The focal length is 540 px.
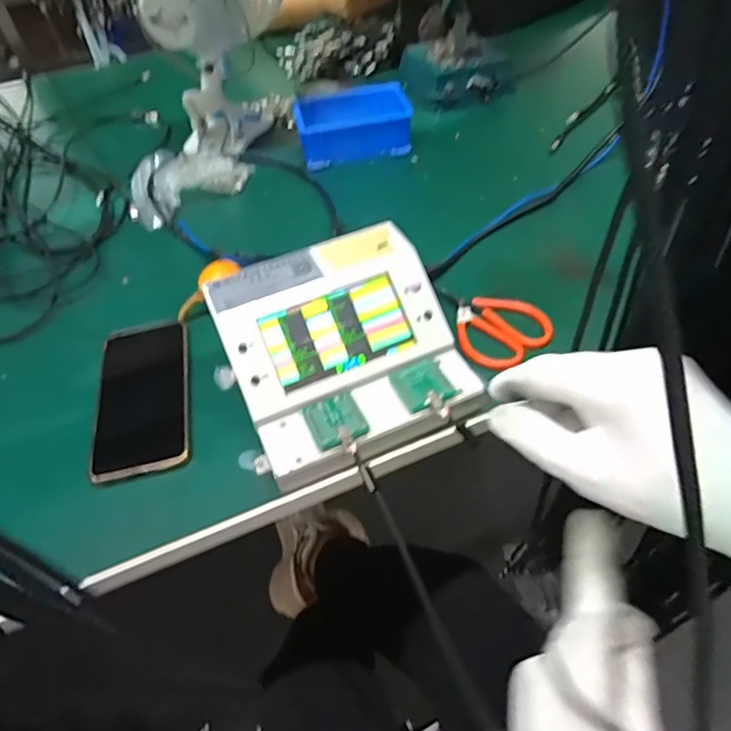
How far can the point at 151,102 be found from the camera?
85.8cm

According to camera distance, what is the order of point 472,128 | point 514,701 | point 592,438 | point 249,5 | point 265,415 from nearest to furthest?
point 592,438, point 514,701, point 265,415, point 249,5, point 472,128

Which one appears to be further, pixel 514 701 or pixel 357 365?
pixel 357 365

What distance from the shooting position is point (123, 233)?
63.2 cm

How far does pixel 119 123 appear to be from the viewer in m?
0.820

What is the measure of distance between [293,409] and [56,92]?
83.6 cm

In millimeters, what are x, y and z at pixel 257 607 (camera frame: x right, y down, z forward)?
(-181, 405, 902)

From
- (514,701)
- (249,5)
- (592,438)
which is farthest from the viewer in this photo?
(249,5)

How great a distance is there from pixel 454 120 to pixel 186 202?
392 millimetres

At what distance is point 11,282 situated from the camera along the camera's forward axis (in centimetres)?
56.6

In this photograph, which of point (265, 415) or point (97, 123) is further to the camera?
point (97, 123)

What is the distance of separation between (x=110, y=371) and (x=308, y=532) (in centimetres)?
57.7

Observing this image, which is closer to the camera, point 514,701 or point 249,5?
point 514,701

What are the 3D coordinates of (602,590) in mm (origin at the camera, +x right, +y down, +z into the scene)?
(129, 123, 293)

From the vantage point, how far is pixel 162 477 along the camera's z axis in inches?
15.82

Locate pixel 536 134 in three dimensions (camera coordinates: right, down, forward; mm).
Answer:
(225, -304, 708)

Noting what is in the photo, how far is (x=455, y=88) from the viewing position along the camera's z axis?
2.506 feet

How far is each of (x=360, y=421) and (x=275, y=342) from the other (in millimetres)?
89

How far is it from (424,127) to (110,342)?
0.533 m

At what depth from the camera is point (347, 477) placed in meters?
0.364

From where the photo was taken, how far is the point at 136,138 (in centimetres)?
79.2

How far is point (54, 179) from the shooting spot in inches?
28.03

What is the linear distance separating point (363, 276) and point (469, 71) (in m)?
0.498
